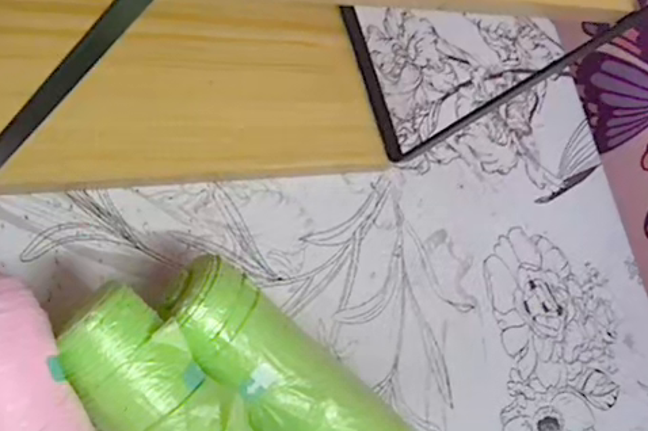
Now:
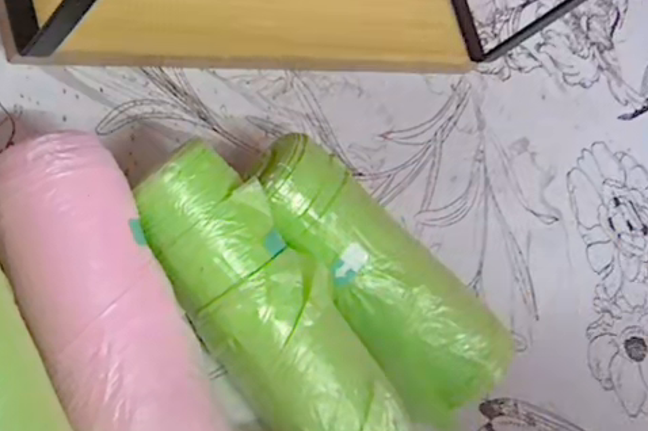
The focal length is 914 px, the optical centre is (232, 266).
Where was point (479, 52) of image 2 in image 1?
[397, 151]
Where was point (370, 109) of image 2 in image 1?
[291, 213]
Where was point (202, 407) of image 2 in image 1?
out of view
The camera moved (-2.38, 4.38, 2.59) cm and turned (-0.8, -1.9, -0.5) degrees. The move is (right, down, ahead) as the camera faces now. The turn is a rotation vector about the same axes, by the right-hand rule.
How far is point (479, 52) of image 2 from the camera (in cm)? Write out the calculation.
Same point in image 1: (397, 151)
Lens distortion: small, but non-square pixels can throw off triangulation
Depth by eye ≈ 53.2 cm
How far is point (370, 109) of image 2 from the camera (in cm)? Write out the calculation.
Same point in image 1: (291, 213)
Lens distortion: small, but non-square pixels can throw off triangulation
Depth by eye ≈ 48.9 cm
